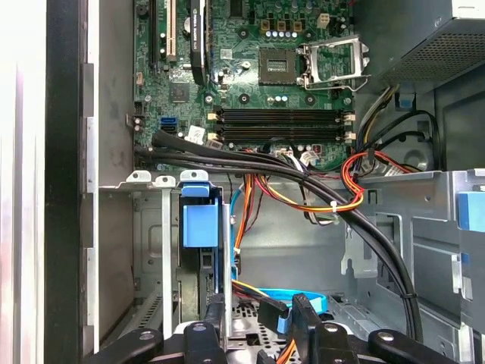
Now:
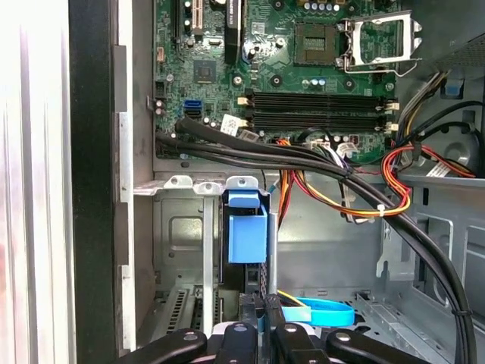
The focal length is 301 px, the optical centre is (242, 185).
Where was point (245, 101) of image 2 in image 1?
[215, 117]
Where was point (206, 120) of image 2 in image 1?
[180, 134]
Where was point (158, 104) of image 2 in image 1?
[137, 121]
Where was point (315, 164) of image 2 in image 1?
[274, 168]
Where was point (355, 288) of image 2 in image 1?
[329, 291]
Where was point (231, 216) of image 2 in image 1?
[185, 205]
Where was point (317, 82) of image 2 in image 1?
[281, 98]
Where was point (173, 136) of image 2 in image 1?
[150, 149]
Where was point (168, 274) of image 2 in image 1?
[148, 280]
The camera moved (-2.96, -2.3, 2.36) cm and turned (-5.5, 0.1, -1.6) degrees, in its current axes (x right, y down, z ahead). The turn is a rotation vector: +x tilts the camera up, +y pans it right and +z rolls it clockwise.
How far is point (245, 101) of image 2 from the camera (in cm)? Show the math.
Match in image 1: (215, 117)
Lens distortion: small
Without the rotation = (215, 117) rotated by (5.5, -0.1, 1.6) degrees = (216, 85)
Parallax in x = 216 - 245 = -29 px
Pixels from centre = 216 - 242 = -26 px
Depth = (focal length * move right - pixels from centre * move ahead) / parallax = (301 * (-2.96) - (-26) * 2.36) / (-29) = (-890.96 - (-61.36)) / (-29) = -829.6 / (-29) = 28.6 cm
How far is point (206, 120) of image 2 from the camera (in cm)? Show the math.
Match in image 1: (180, 134)
Lens distortion: small
Without the rotation = (180, 134) rotated by (5.5, -0.1, 1.6) degrees = (180, 102)
Parallax in x = 180 - 206 = -26 px
Pixels from centre = 180 - 242 = -62 px
Depth = (focal length * move right - pixels from centre * move ahead) / parallax = (301 * (-2.96) - (-62) * 2.36) / (-26) = (-890.96 - (-146.32)) / (-26) = -744.64 / (-26) = 28.6 cm
